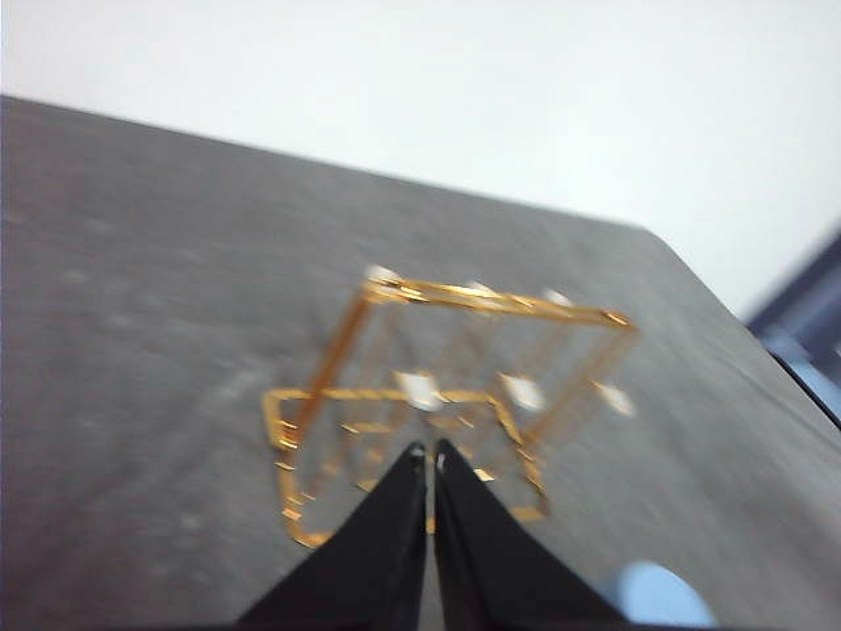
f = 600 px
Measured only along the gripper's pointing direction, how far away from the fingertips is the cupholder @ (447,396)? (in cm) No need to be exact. 40 centimetres from the fingertips.
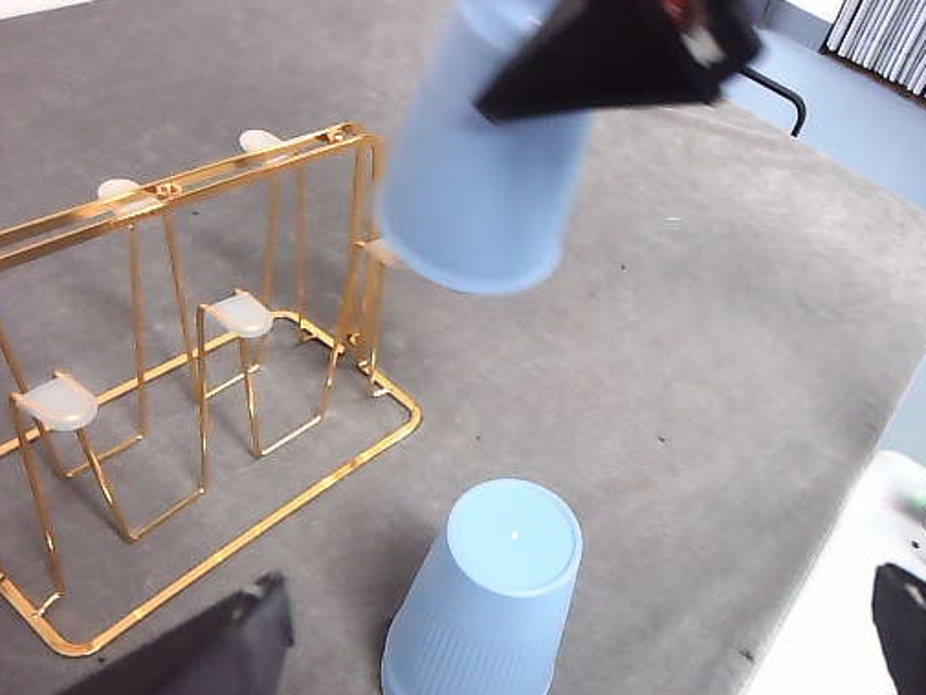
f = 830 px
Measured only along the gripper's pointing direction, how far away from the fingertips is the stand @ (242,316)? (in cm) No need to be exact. 24 centimetres from the fingertips.
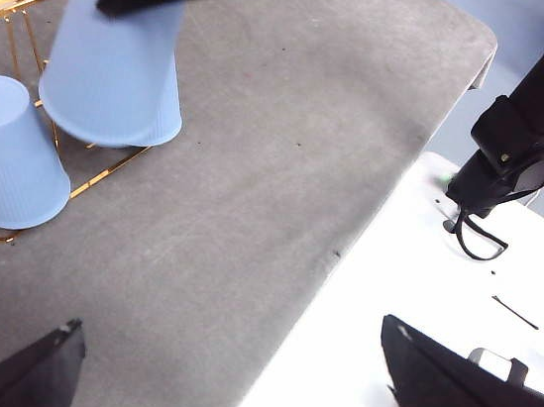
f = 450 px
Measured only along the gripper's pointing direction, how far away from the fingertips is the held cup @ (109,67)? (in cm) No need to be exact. 26 centimetres from the fingertips.
